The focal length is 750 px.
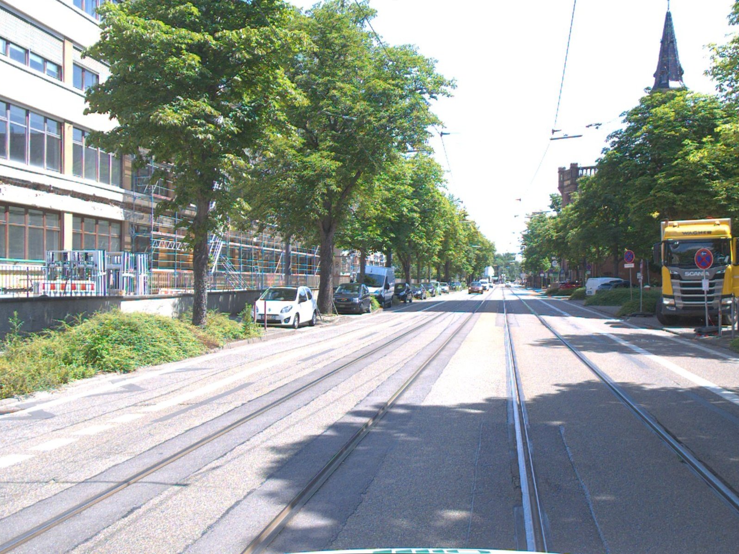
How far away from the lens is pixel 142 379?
501 inches

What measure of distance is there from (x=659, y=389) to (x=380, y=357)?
6110 millimetres

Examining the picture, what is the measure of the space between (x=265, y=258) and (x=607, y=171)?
38936 millimetres

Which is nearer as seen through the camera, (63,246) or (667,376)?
(667,376)

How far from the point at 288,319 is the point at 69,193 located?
1700cm

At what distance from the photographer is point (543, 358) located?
1501 centimetres

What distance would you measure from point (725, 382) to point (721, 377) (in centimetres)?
81

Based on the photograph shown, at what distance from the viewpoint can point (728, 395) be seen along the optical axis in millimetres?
10198

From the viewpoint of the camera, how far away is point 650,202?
34331 mm

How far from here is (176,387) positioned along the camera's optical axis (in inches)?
457

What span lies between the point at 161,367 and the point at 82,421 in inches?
237

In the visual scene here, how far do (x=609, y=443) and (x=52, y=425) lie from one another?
6029 mm

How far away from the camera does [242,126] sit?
1866 centimetres

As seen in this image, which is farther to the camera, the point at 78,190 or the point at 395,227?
the point at 395,227

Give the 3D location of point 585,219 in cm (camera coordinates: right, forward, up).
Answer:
(1816, 6208, 463)

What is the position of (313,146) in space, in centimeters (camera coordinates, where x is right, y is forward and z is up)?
(-248, 3302, 550)

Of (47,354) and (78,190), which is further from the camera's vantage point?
(78,190)

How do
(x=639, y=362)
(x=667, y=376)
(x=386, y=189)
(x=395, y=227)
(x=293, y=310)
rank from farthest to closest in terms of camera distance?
(x=395, y=227)
(x=386, y=189)
(x=293, y=310)
(x=639, y=362)
(x=667, y=376)

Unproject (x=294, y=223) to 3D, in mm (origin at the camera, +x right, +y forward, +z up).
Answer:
(-3056, 30600, 2097)

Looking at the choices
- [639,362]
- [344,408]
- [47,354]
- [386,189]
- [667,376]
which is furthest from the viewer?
[386,189]

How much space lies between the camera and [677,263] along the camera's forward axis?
26602 millimetres

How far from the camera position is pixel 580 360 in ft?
47.8

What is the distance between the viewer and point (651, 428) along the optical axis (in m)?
7.68
